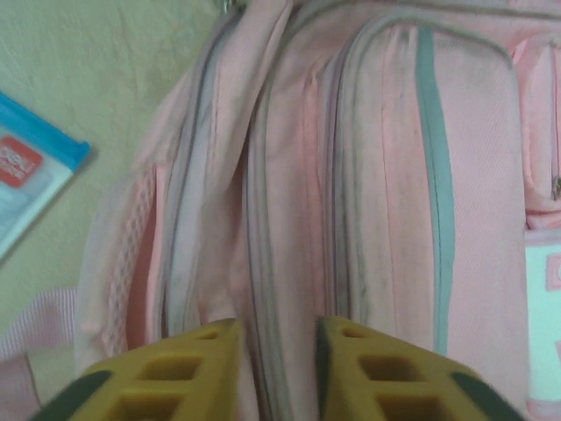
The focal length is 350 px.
If the gripper wants to line up with the pink strap @ (44, 324), which way should it move laterally?
Answer:
Left.
Straight-line from the fingertips, is the packet @ (41, 158) further than 20 cm away?
Answer:
No.
Considering only the image's vertical axis, to reach the packet @ (41, 158), which way does the pink strap @ (44, 324) need to move?
Answer:
Up.
